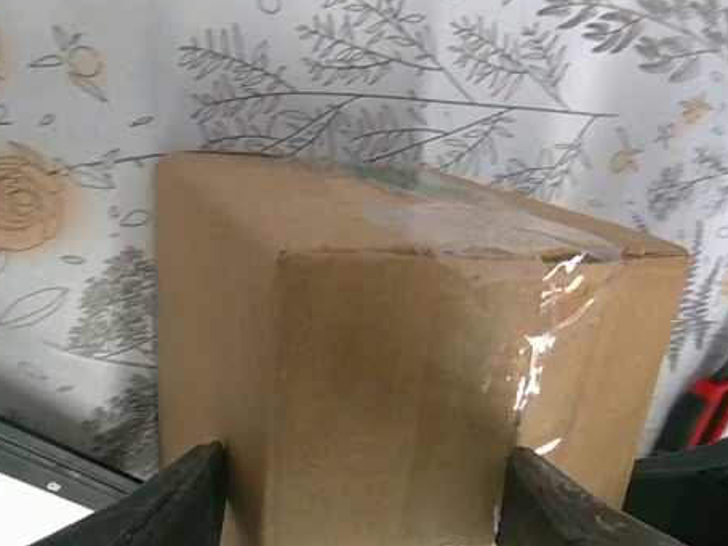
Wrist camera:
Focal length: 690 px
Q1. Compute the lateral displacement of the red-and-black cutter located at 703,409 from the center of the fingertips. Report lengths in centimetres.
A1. Right 17 centimetres

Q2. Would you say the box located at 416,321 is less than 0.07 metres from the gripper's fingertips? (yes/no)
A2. Yes

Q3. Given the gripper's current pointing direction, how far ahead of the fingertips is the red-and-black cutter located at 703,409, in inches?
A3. 5 inches

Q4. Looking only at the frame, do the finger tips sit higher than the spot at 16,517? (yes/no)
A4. Yes

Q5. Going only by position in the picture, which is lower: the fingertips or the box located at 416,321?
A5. The fingertips

